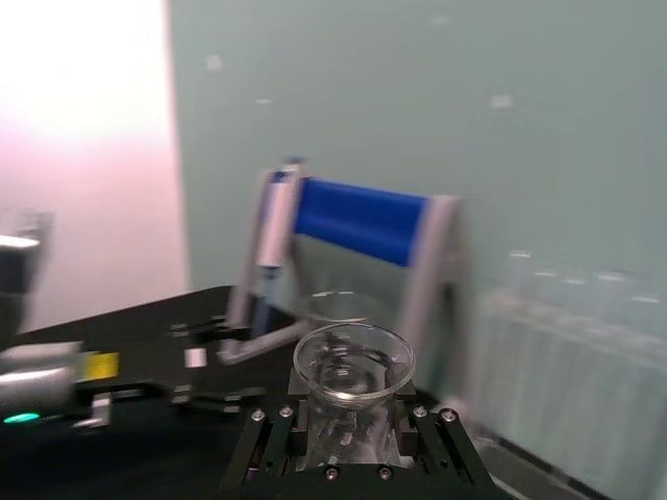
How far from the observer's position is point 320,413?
0.466 feet

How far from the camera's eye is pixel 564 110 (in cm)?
35.9

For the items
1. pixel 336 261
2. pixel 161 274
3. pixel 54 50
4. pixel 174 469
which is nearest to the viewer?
pixel 174 469

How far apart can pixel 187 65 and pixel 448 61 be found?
658 millimetres

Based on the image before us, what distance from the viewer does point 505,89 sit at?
394 millimetres

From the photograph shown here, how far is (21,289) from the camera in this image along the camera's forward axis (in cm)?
25.0

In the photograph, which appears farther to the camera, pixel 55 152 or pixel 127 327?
pixel 55 152

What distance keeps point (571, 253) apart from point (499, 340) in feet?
0.340

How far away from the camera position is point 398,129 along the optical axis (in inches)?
19.61

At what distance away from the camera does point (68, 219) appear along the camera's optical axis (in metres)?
0.910

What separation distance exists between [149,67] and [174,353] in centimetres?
79.9

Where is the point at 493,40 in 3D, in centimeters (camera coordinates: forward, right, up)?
(39.4, 15.8, 20.4)

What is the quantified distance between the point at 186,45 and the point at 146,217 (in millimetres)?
408

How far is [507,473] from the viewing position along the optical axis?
40.4cm

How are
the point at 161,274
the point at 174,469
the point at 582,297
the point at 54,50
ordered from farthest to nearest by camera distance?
the point at 161,274
the point at 54,50
the point at 174,469
the point at 582,297

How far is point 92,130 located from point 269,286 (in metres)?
0.659

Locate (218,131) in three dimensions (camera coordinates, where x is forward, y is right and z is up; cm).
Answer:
(83.6, -23.0, 24.2)

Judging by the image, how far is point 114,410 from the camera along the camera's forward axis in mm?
482

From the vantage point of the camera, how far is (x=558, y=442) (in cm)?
41.2

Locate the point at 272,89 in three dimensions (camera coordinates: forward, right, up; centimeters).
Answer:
(67.5, -9.6, 26.6)

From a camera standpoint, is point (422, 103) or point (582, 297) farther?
point (422, 103)

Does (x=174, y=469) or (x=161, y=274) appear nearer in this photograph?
(x=174, y=469)

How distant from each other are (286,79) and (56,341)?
1.776 feet
